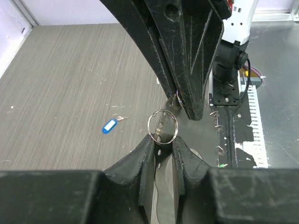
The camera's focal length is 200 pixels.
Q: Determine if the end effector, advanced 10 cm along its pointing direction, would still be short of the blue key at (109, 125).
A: yes
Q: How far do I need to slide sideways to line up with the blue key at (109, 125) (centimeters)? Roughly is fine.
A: left: 15
